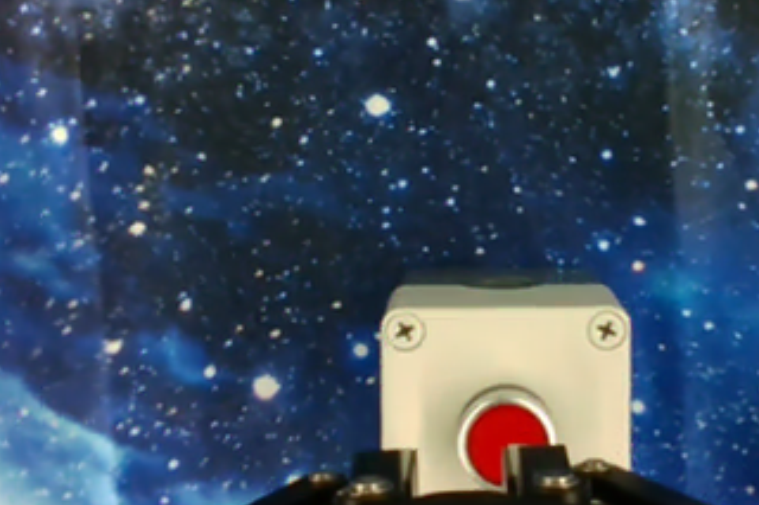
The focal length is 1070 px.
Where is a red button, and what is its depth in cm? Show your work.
Location: (504, 427)
Endpoints: (473, 464), (532, 412)
Size in the image = √((532 - 473)² + (464 - 412)²) = 79 px
Physical size ≈ 2.3 cm
Depth = focal length × physical size / size in the image = 1070 × 2.3 / 79 = 31.2 cm
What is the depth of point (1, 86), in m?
0.397
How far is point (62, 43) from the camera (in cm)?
39.5
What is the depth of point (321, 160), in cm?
39.8
